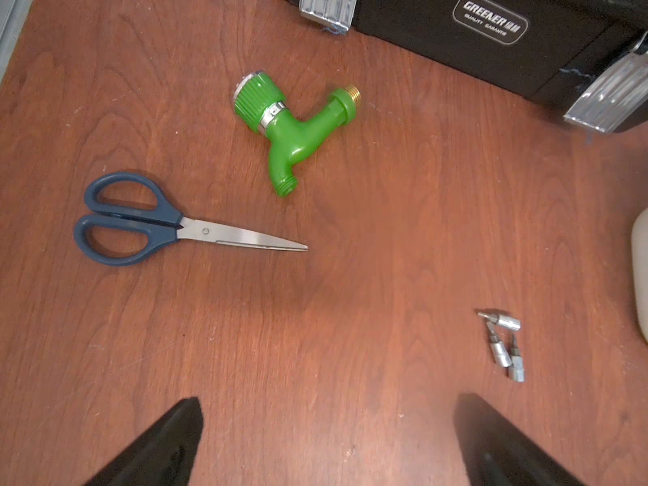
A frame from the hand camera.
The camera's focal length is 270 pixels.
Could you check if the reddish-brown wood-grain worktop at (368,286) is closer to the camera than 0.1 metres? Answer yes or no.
no

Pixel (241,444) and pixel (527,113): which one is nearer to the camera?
pixel (241,444)

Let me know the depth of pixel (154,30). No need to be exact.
~0.25 metres

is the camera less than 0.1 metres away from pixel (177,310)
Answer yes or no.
no

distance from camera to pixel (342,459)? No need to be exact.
~0.20 metres

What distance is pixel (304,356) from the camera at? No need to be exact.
~0.21 metres

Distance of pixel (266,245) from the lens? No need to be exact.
~0.22 metres

